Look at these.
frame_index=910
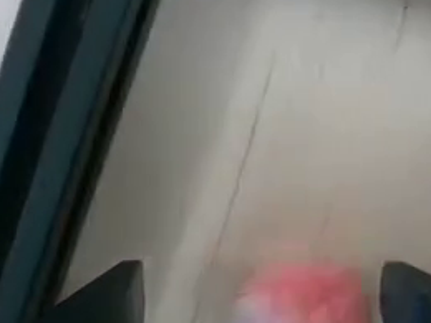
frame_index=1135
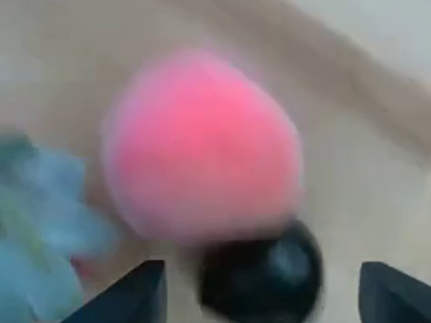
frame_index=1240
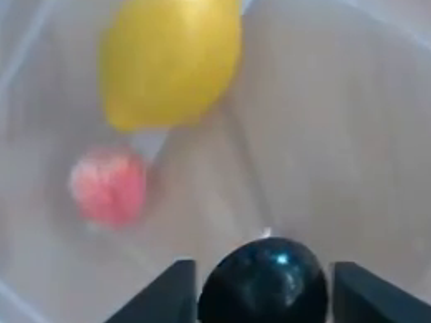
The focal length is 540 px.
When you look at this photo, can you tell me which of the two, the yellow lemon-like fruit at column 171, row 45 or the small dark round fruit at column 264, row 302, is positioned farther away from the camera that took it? The yellow lemon-like fruit is further away.
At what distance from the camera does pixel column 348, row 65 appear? Depth: 0.190 metres.
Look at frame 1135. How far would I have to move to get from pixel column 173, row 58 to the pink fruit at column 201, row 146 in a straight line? I'd say 0.021 metres.
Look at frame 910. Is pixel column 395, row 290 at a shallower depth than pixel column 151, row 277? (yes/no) Yes
